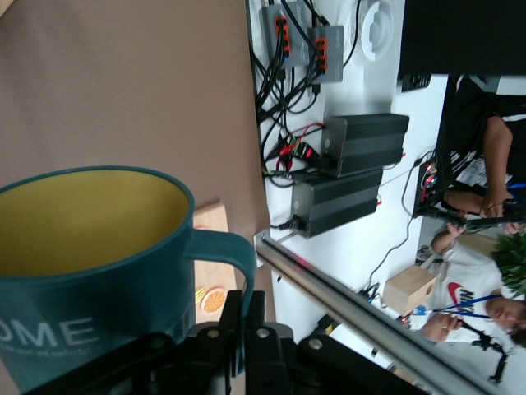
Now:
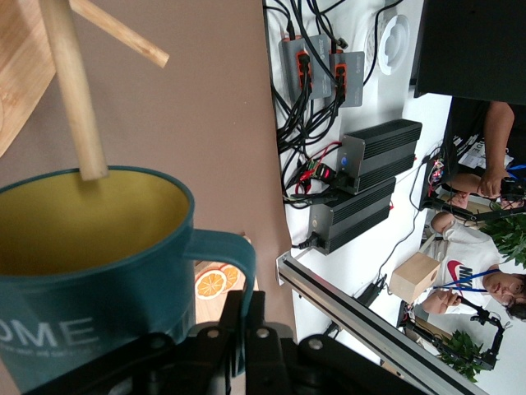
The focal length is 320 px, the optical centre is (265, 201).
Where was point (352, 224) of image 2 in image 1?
[336, 210]
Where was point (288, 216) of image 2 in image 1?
[268, 192]
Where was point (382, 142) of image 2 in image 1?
[366, 127]
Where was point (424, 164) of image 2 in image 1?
[416, 167]
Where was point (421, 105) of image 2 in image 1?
[410, 102]
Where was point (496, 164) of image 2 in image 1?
[497, 186]
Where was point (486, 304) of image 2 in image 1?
[488, 331]
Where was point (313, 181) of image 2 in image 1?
[295, 160]
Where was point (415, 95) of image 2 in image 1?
[403, 89]
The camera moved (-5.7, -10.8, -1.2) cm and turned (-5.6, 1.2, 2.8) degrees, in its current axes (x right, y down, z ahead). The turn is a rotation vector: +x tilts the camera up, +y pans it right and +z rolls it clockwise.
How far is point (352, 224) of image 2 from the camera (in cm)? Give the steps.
In image 1: (336, 210)
Lens distortion: small
Corrected for the turn = (336, 210) rotated by (5.6, -1.2, -2.8) degrees = (329, 175)
Shift in y = 175 − 224 = -49 px
Pixels from centre = 175 − 201 = -26 px
Depth = (focal length × move down − pixels from centre × move ahead) / shift = (320 × (-10.8) − (-26) × (-1.2)) / (-49) = (-3456 − 31.2) / (-49) = -3487.2 / (-49) = 71.2 cm
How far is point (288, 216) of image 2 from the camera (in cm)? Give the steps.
In image 1: (268, 192)
Lens distortion: small
Corrected for the turn = (268, 192) rotated by (5.6, -1.2, -2.8) degrees = (260, 161)
Shift in y = 161 − 216 = -55 px
Pixels from centre = 161 − 201 = -40 px
Depth = (focal length × move down − pixels from centre × move ahead) / shift = (320 × (-10.8) − (-40) × (-1.2)) / (-55) = (-3456 − 48) / (-55) = -3504 / (-55) = 63.7 cm
